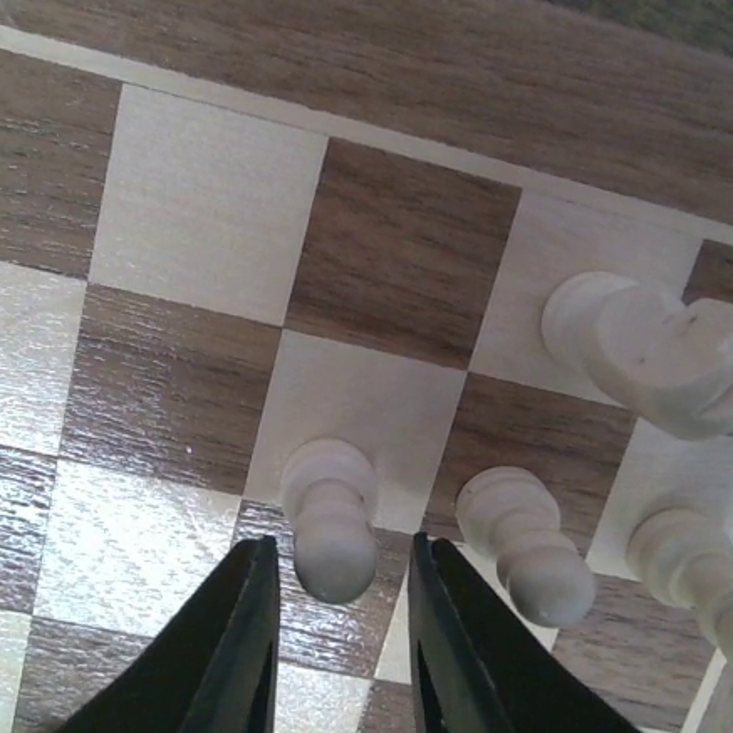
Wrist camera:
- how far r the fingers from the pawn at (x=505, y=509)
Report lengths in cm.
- Close to 2.8 centimetres.
